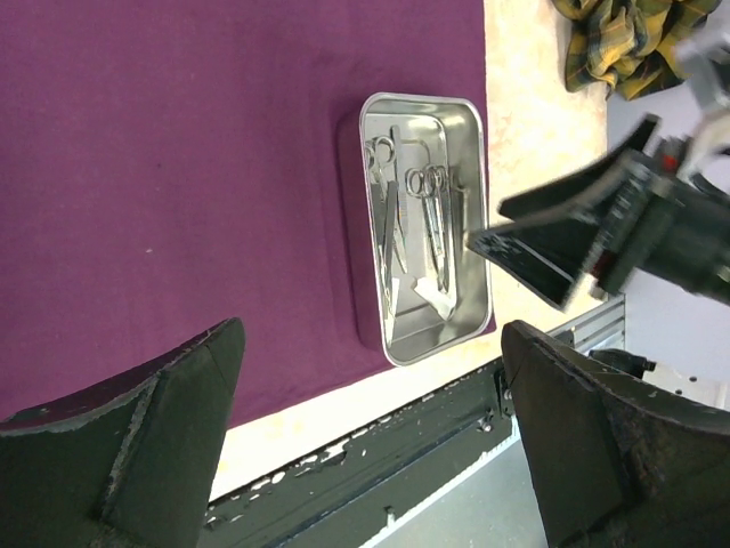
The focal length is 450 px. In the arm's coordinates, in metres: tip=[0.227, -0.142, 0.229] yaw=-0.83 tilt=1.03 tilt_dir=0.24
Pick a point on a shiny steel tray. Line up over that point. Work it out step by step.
Shiny steel tray: pixel (404, 139)
Going straight down, the gripper lands at: (188, 298)
Error right in the picture ≈ 0.209 m
Error up in the picture ≈ 0.147 m
Picture right, in the arm's axes = (cos(yaw), sin(yaw)) = (cos(-0.83), sin(-0.83)) = (0.675, -0.738)
Picture up, in the arm's axes = (-sin(yaw), cos(yaw)) = (0.738, 0.675)
Move = error right · picture right + error up · picture up = 0.209 · (0.675, -0.738) + 0.147 · (0.738, 0.675) = (0.250, -0.055) m
New position = tip + move = (0.227, -0.142) + (0.250, -0.055) = (0.477, -0.197) m
Length of the move = √(0.250² + (-0.055)²) = 0.256 m
Lined up before the move (within 0.02 m)? 0.256 ≥ 0.02, so no
